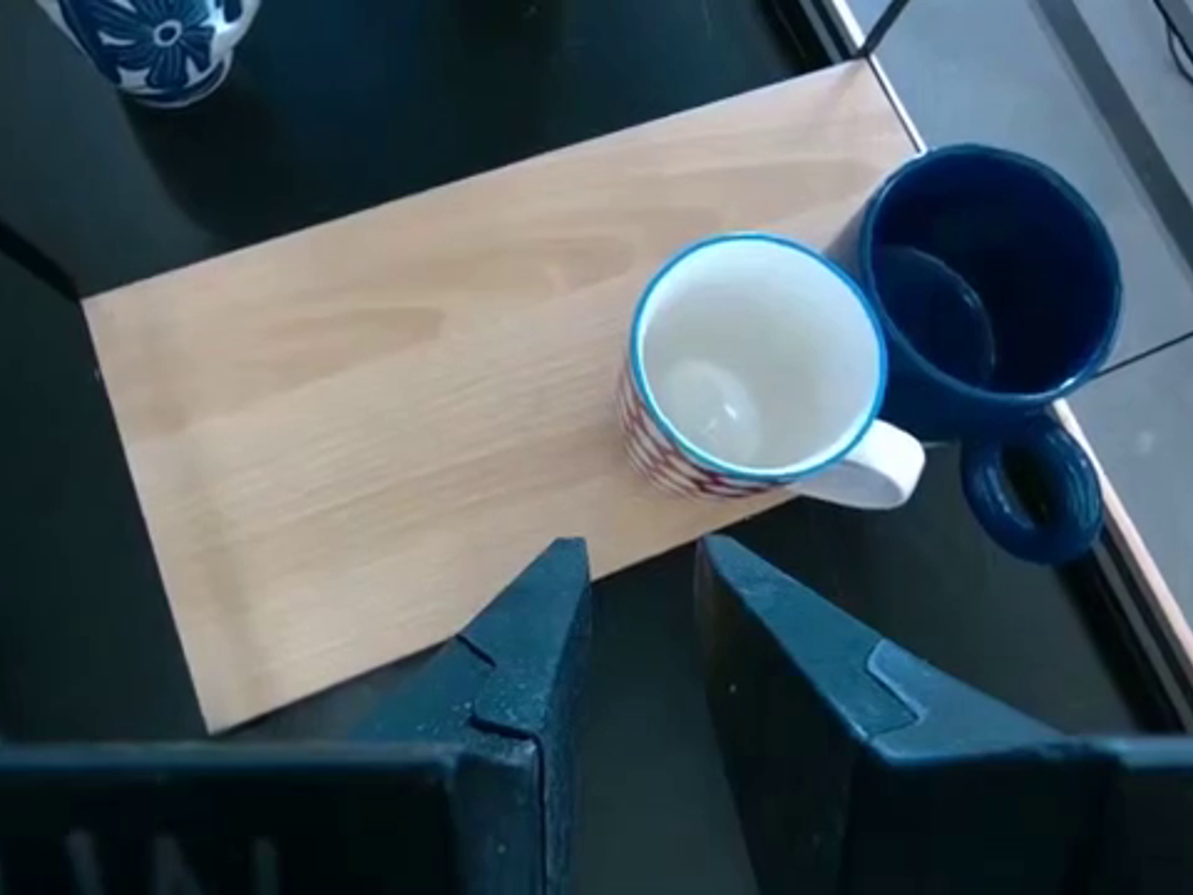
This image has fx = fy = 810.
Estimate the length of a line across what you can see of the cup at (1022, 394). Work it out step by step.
True size ≈ 16.4 cm
Edge pixels: (934, 150), (1079, 552)
Apparent size = √((1079 - 934)² + (552 - 150)²) = 427 px
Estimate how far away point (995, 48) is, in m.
1.473
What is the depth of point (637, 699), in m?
0.381
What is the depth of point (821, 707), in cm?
6.4
